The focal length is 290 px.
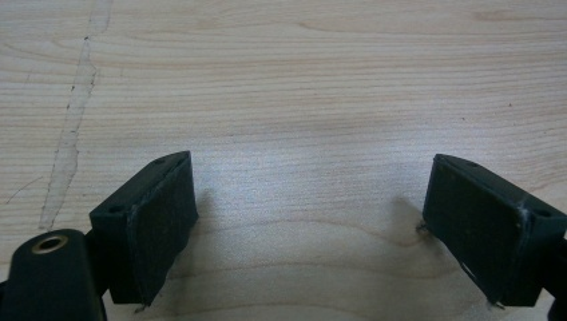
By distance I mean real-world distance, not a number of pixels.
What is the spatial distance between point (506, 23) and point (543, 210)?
17.5 cm

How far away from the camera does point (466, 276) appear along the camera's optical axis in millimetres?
121

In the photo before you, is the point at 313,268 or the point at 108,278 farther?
the point at 313,268

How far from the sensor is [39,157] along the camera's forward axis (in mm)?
139

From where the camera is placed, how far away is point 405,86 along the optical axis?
0.532ft

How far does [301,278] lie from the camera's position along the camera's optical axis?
12.2cm

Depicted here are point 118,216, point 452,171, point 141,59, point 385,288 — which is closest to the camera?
point 118,216

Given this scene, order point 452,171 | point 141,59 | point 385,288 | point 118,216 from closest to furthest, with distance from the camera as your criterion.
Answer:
1. point 118,216
2. point 452,171
3. point 385,288
4. point 141,59

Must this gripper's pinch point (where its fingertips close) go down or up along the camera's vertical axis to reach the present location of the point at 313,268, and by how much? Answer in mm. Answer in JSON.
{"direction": "down", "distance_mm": 38}

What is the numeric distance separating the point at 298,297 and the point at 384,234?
0.046 meters

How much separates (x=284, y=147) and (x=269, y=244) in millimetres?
47

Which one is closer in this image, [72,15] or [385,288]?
[385,288]

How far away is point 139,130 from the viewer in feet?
0.478

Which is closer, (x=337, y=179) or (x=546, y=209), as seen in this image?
(x=546, y=209)

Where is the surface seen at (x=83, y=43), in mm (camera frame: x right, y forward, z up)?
(-117, 169, 69)

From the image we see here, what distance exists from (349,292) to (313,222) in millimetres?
32

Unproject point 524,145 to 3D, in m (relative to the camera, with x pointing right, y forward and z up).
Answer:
(0.125, 0.150, 0.008)

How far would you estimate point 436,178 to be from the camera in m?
0.094

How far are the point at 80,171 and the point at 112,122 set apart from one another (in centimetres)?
2.9

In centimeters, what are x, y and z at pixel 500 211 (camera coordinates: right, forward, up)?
(5.3, 7.1, -1.3)

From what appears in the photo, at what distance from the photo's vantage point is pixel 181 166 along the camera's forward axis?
88 mm

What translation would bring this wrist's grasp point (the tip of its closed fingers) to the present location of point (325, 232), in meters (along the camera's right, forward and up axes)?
(0.009, 0.016, -0.024)

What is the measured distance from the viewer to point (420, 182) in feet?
0.459

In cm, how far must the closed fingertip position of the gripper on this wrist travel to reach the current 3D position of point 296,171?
2.7

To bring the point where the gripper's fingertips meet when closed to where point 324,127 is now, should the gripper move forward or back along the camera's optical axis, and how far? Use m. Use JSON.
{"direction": "forward", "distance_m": 0.036}

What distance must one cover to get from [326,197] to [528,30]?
0.174 m

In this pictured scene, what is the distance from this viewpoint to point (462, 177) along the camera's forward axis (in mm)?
83
